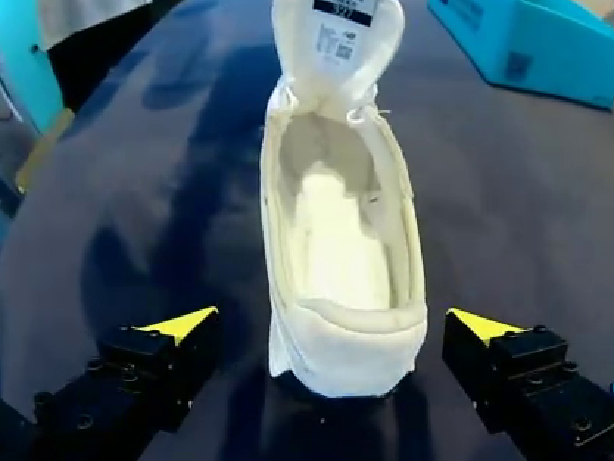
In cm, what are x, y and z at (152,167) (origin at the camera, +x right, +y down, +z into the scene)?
(-16.5, -6.3, 29.5)

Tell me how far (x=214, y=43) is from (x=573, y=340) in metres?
0.629

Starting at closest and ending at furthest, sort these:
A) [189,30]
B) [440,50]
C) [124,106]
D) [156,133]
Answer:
[156,133]
[124,106]
[440,50]
[189,30]

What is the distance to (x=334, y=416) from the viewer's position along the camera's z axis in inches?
6.80

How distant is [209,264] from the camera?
0.769 feet

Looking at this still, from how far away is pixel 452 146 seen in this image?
287mm

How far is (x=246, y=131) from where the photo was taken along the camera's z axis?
1.026 feet

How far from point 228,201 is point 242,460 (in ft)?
0.677

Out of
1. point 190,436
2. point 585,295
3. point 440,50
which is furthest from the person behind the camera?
point 440,50

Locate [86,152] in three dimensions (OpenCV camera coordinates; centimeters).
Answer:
(-29.1, -9.2, 32.1)

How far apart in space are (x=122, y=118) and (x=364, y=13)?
355 mm

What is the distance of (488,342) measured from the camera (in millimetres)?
74

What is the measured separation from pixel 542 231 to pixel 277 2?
283mm

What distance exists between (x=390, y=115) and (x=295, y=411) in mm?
297

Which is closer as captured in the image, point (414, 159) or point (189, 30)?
point (414, 159)

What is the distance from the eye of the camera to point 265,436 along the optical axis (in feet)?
0.549

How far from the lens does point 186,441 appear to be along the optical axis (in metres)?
0.164

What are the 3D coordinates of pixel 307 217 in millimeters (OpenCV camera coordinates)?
(0, -10, 230)

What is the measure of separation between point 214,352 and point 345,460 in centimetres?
12.3

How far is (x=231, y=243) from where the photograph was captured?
0.796ft

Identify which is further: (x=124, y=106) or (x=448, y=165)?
(x=124, y=106)

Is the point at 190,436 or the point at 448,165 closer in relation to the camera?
the point at 190,436

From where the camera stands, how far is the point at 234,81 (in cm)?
37.0
